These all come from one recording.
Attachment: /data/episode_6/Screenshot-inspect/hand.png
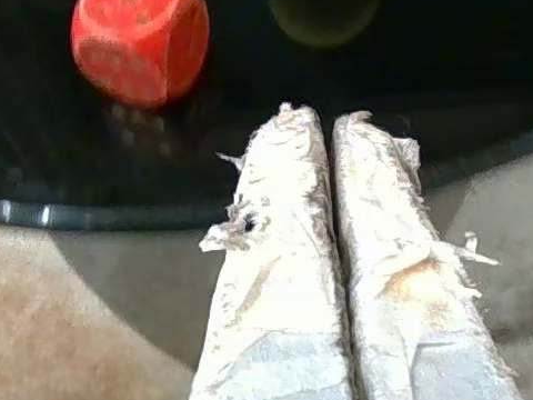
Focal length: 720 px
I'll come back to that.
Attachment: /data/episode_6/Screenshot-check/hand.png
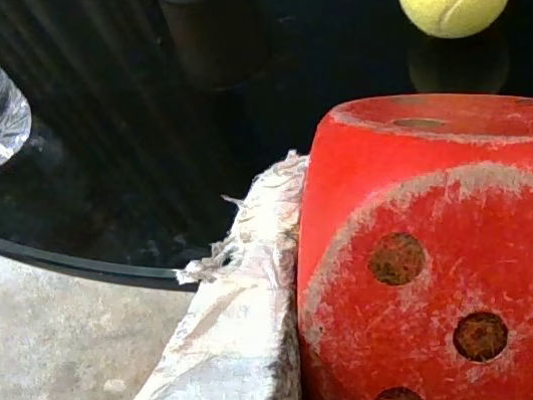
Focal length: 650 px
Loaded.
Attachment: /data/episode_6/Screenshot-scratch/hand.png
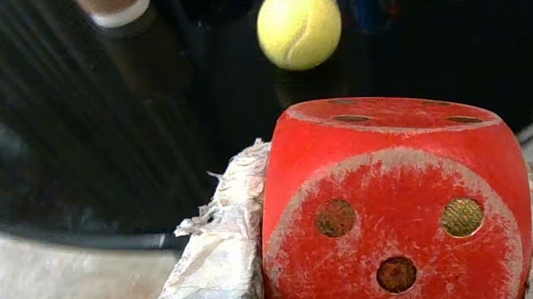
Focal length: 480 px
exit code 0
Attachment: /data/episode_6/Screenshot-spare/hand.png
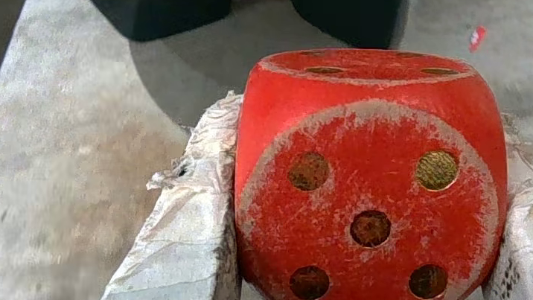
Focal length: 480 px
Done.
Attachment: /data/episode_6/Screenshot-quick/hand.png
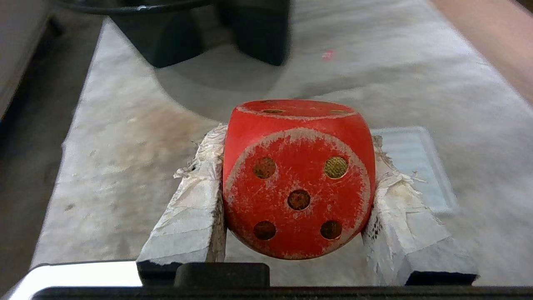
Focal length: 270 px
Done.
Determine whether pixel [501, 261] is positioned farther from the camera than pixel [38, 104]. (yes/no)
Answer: No
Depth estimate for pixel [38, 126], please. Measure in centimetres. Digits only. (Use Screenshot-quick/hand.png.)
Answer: 100.3
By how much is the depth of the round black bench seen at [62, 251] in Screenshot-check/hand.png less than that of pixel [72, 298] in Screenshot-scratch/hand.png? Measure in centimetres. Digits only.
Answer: 45.2
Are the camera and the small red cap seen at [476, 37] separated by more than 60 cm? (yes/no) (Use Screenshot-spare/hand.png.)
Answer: Yes
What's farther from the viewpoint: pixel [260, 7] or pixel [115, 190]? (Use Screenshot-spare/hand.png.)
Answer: pixel [260, 7]
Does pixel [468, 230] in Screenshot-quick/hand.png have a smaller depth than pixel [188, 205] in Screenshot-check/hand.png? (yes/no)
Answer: No
